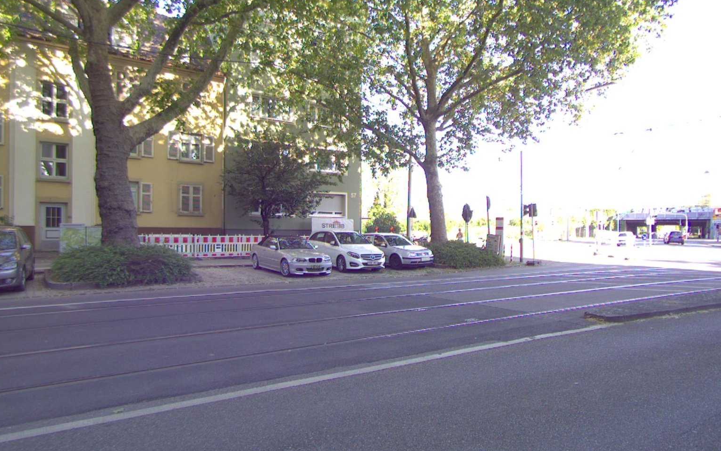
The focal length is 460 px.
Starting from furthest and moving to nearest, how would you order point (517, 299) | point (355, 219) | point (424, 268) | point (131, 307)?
point (355, 219)
point (424, 268)
point (517, 299)
point (131, 307)

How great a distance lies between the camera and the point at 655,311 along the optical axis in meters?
8.36

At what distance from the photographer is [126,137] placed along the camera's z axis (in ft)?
47.1

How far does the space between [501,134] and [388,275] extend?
14.5 meters

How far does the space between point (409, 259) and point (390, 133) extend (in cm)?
538

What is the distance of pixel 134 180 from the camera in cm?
2498

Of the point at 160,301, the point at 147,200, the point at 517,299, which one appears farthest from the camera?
the point at 147,200

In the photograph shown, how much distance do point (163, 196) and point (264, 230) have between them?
588 cm

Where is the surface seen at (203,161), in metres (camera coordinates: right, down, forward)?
(-9.29, -3.61, 27.04)

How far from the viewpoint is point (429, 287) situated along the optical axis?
11.5m

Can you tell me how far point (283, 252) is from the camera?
52.0 feet

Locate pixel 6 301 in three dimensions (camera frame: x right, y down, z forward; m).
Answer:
(-7.01, 1.44, 8.89)

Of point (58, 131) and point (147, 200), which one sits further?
point (147, 200)

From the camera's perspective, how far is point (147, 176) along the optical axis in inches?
994

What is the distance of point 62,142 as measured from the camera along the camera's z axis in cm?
2295

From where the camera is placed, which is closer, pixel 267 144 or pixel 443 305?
pixel 443 305

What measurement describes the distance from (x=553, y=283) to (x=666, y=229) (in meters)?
64.7

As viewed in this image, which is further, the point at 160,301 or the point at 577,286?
the point at 577,286

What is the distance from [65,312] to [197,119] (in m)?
21.2

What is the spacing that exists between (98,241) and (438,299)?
1032cm

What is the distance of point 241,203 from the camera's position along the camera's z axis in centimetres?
2789

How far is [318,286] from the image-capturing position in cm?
1159

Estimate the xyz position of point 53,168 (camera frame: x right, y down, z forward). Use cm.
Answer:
(-1749, -312, 2564)
